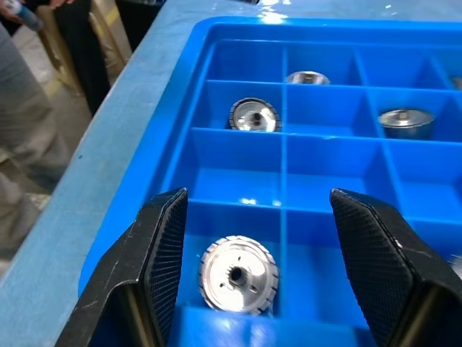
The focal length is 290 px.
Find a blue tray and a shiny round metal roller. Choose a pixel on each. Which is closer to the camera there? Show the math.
Blue tray: pixel (258, 186), depth ≈ 17.6 cm
Shiny round metal roller: pixel (238, 271), depth ≈ 12.2 cm
Depths: 12.2 < 17.6
Closer: shiny round metal roller
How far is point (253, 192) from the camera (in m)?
0.174
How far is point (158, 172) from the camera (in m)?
0.121
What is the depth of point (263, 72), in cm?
21.9
